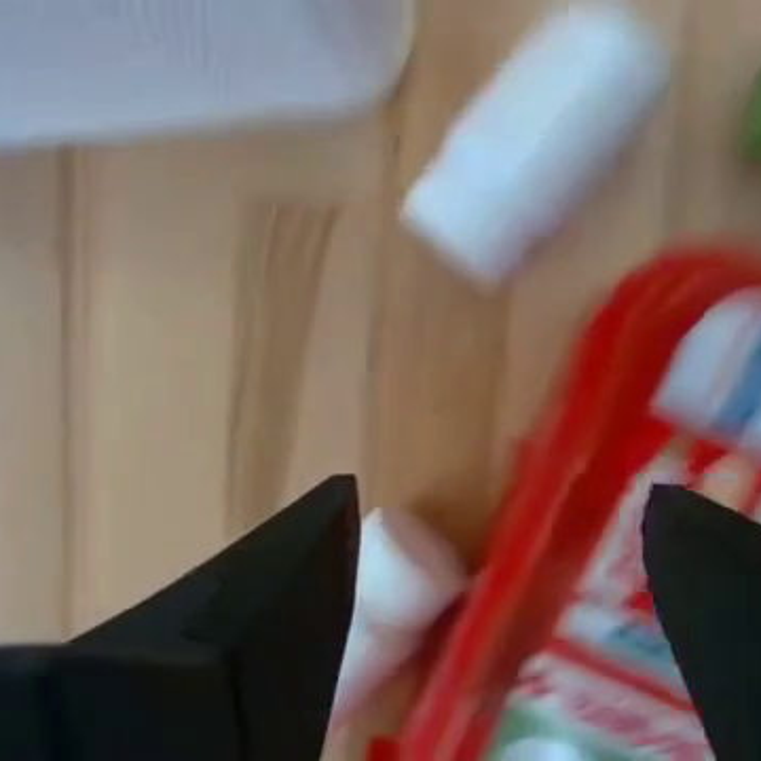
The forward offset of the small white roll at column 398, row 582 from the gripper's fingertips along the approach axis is 7.5 centimeters.
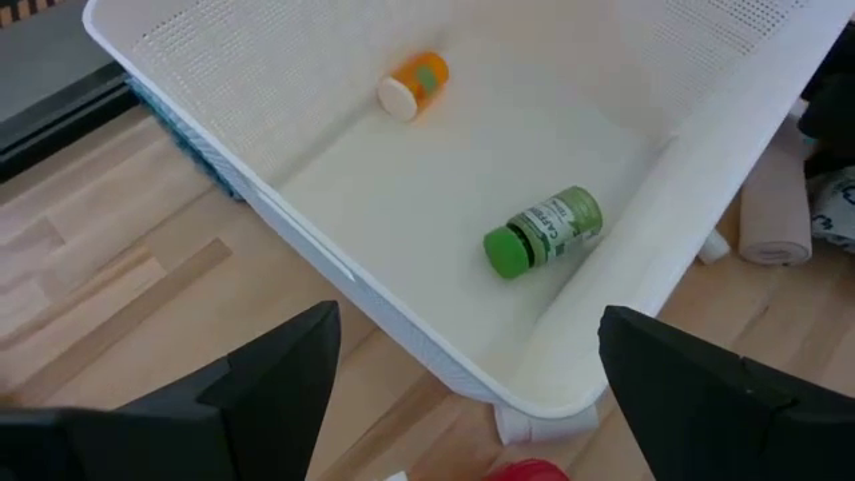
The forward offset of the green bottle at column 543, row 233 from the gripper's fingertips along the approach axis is 24.7 centimeters.
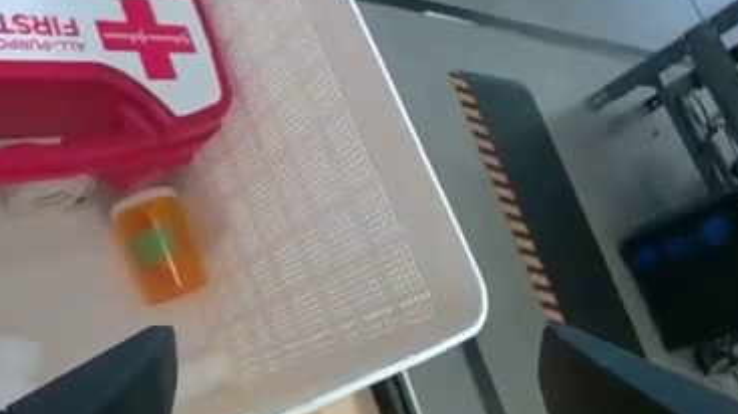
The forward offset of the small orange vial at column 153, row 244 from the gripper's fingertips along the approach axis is 26.0 centimeters.
